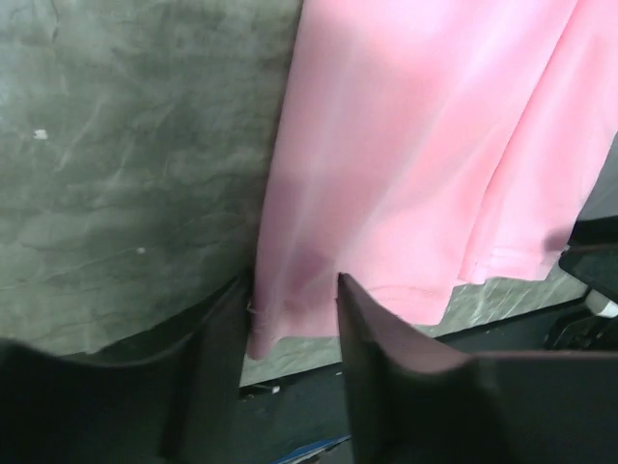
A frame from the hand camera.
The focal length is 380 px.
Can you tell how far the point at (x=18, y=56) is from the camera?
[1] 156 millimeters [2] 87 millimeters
2

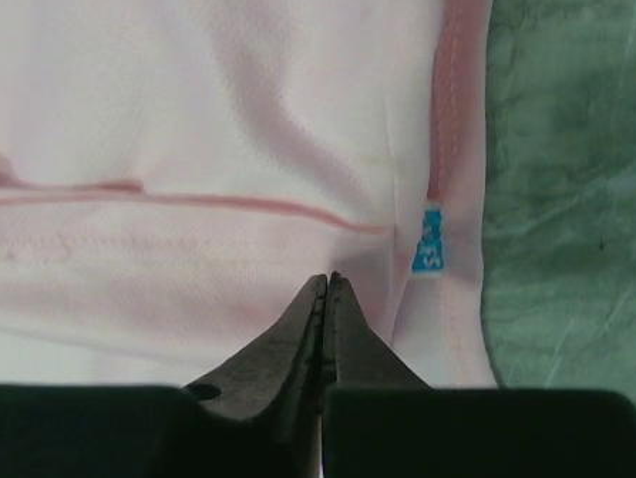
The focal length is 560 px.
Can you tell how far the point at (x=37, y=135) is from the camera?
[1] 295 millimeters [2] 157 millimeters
2

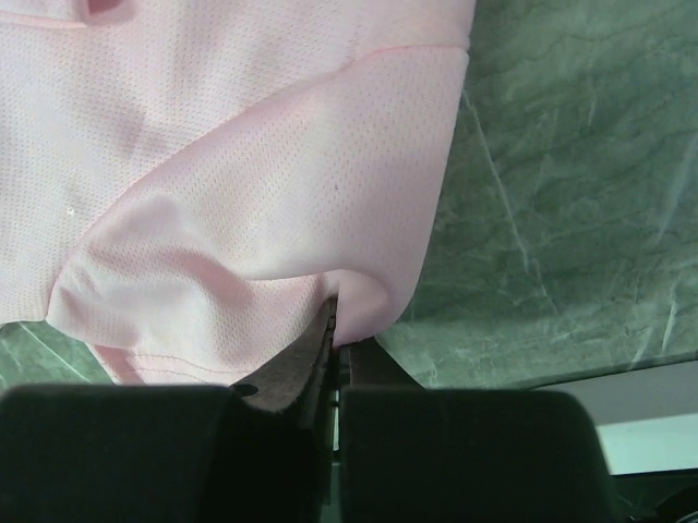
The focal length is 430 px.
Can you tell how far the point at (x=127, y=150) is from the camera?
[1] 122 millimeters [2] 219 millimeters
1

